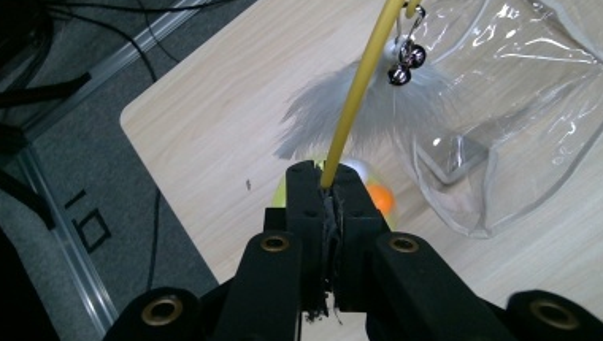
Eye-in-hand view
Report the depth difference of pixel (96, 216) with respect to pixel (462, 18). Measure in centimeters.
Answer:
Pixel (96, 216) is farther by 74.5 cm.
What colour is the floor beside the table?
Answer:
The floor is dark grey.
Please tell me whether the spot at (215, 126) or pixel (108, 165) is farther from the camera.
Answer:
Pixel (108, 165), by depth.
Taking pixel (467, 264) as the closer one, how much farther is pixel (97, 229) in centimeters?
Answer:
Around 78.1 cm deeper.
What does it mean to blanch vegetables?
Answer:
Boil them briefly, then cool them quickly.
pixel (175, 180) or pixel (11, 15) nearer to camera
Answer:
The closer one is pixel (175, 180).
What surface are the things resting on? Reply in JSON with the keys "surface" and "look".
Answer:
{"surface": "table top", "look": "pale wood grain"}
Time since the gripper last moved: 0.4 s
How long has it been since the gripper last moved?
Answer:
It has been 0.4 seconds since the gripper last moved.
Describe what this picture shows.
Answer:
A black gripper holds a thin yellow stick with bells and pale feathers near its end, above a pale wooden table with a clear plastic bag on it.
